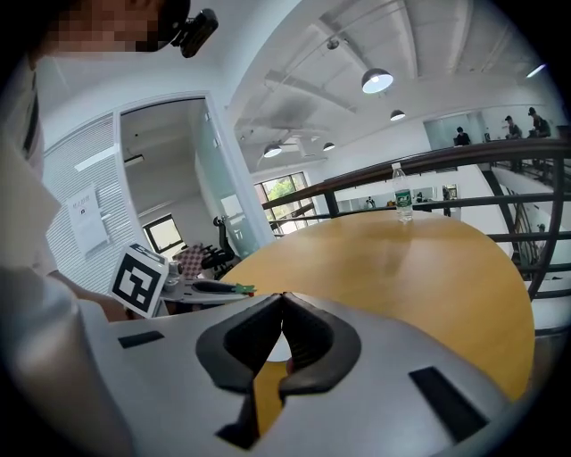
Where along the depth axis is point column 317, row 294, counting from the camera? 305 millimeters.
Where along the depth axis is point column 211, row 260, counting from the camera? 2110 millimeters.
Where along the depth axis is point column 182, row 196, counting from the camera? 3214 millimeters.
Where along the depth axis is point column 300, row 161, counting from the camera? 5594 millimeters.
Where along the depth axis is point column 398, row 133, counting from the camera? 3539 millimeters.
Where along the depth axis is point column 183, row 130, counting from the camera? 2251 millimeters.
